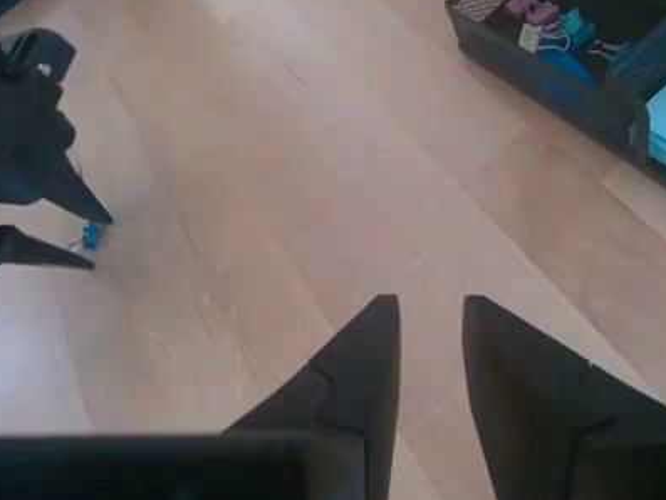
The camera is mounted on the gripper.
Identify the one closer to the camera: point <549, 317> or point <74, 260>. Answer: point <549, 317>
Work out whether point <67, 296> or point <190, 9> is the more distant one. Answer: point <190, 9>
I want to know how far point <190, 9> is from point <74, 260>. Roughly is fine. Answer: roughly 218 millimeters
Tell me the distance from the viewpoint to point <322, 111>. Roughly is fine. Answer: roughly 326 millimeters
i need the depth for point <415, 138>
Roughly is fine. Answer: roughly 289 millimeters
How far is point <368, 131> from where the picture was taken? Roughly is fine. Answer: roughly 305 millimeters
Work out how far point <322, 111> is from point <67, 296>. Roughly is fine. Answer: roughly 197 millimeters
